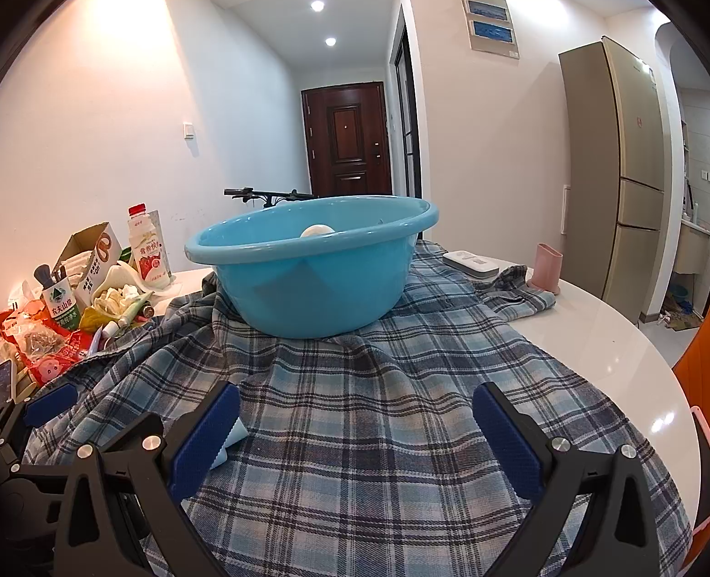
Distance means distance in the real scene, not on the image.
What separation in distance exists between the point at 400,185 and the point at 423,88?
216.6cm

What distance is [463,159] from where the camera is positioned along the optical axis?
1.341m

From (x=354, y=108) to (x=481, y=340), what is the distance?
13.352 feet

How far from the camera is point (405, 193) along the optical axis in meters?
3.134

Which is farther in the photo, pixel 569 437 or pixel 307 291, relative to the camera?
pixel 307 291

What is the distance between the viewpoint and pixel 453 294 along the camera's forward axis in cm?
33.5

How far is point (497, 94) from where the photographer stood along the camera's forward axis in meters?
1.143

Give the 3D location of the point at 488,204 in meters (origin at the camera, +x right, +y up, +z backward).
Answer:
(0.763, 0.491, -1.429)

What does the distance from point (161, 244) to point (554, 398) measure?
73.6cm

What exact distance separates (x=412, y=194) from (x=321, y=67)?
2349 millimetres

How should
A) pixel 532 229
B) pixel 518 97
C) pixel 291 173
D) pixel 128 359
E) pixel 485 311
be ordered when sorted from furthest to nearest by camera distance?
pixel 291 173 → pixel 532 229 → pixel 518 97 → pixel 485 311 → pixel 128 359

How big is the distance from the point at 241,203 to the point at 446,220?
135.8 cm

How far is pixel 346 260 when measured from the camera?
0.228 metres

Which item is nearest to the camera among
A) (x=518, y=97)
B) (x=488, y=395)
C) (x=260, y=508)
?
(x=488, y=395)

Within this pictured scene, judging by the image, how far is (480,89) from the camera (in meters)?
1.146

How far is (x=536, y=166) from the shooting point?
50.85 inches

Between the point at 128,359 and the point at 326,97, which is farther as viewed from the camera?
the point at 326,97

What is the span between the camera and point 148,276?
18.35 inches

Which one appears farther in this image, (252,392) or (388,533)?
(252,392)

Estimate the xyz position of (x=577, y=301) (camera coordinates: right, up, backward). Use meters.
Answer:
(0.321, -0.015, -0.311)

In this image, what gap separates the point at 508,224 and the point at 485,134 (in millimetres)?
549

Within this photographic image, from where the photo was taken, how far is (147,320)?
0.357 meters

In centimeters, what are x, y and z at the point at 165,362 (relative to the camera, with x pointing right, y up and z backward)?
(-19.7, -7.4, -23.6)
